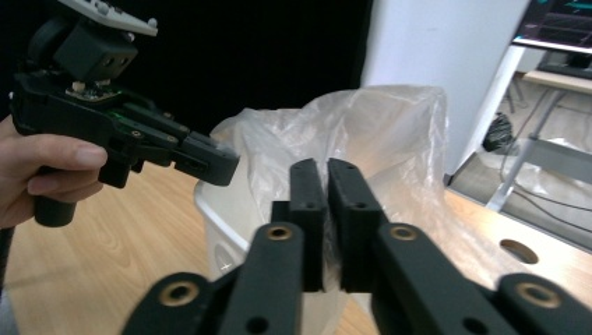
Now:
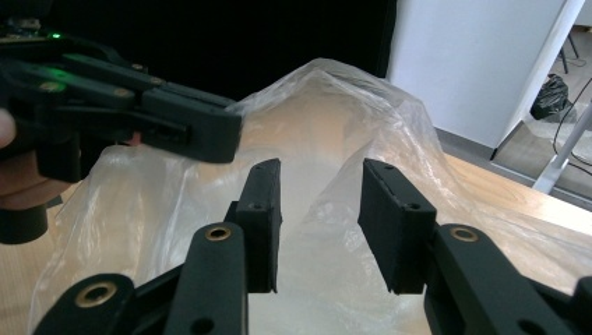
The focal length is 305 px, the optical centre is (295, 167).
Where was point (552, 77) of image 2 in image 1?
[499, 115]
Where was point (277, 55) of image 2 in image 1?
[256, 79]
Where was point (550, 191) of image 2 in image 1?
[498, 212]
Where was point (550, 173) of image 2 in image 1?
[498, 199]
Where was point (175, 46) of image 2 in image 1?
[161, 65]
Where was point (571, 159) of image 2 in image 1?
[515, 188]
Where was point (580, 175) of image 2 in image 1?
[522, 201]
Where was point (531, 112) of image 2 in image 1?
[482, 145]
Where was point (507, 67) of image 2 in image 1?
[461, 104]
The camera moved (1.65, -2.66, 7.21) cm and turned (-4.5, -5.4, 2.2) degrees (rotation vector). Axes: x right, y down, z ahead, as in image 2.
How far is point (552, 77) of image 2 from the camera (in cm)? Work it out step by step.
Same point in image 1: (499, 115)
Lens distortion: small
Without the rotation = (499, 115) rotated by (4.5, 5.4, -2.2) degrees = (545, 76)
Shift in x = 545 - 552 = -7 px, too small to triangulate
Estimated depth: about 203.9 cm
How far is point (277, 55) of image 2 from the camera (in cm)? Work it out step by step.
Same point in image 1: (256, 79)
Lens distortion: small
Without the rotation = (256, 79) rotated by (4.5, 5.4, -2.2) degrees = (280, 54)
Shift in x = 280 - 277 = 3 px, too small to triangulate
Estimated depth: about 146.7 cm
